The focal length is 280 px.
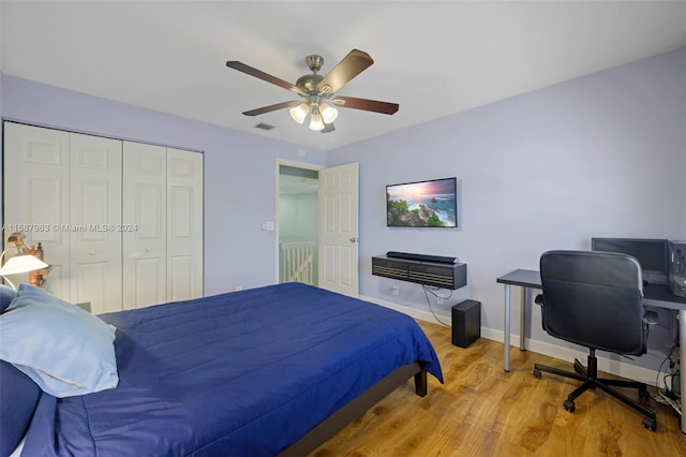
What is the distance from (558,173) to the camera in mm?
2527

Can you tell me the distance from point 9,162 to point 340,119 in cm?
307

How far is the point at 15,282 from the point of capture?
242cm

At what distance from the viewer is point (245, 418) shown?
3.33 ft

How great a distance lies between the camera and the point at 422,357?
6.19 ft

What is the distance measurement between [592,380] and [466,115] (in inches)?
103

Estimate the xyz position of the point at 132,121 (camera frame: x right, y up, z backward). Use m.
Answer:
(-2.18, 1.10, -2.87)

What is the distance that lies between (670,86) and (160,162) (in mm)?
4581

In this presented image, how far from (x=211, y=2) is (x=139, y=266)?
2603mm

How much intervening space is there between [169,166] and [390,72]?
2.57 meters

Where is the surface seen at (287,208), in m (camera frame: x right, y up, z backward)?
(-1.69, 0.61, -8.51)

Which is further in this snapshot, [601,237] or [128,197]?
[128,197]

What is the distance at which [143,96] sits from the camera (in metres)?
2.69

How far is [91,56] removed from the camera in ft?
6.82

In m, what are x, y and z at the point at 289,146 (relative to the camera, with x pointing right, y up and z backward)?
(-0.81, 1.25, -4.22)

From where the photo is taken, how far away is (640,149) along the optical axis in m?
2.16

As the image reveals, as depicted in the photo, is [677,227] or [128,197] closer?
[677,227]

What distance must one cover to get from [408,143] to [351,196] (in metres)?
1.13

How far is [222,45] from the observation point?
1967 millimetres

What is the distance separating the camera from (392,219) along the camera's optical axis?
3.75 metres

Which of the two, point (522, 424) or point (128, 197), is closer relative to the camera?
point (522, 424)

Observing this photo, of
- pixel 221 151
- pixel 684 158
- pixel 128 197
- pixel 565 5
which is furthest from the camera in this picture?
pixel 221 151

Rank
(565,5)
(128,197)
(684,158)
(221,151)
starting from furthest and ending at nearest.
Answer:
1. (221,151)
2. (128,197)
3. (684,158)
4. (565,5)
